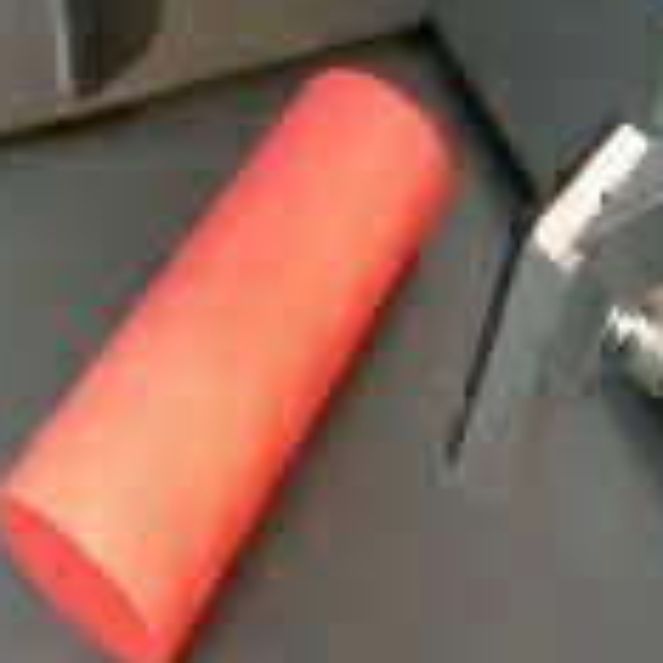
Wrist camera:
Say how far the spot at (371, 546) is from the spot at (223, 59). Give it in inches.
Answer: about 5.8 in
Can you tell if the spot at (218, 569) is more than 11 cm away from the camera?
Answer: yes
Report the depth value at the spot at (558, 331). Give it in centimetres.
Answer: about 12.0 cm
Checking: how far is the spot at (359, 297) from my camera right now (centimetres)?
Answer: about 25.0 cm
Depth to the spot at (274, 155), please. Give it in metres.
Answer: about 0.263 m
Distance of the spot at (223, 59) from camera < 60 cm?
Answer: yes
